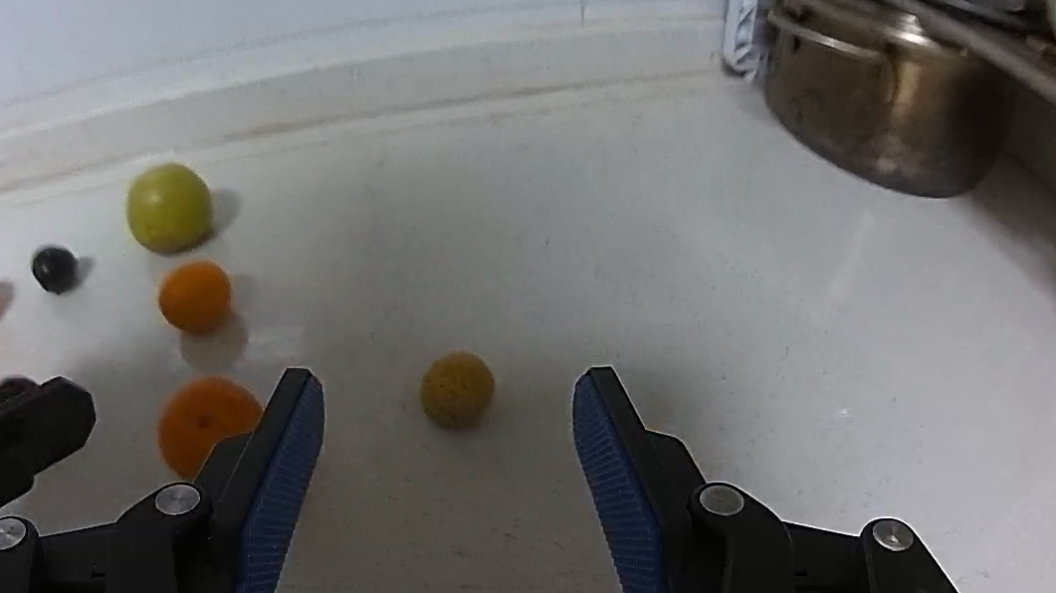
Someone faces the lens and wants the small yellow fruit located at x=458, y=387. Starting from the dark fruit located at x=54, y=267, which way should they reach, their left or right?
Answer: left
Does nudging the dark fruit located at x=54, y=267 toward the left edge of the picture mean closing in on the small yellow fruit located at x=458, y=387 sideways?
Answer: no
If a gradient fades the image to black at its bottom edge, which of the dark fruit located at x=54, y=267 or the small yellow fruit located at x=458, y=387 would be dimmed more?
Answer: the small yellow fruit
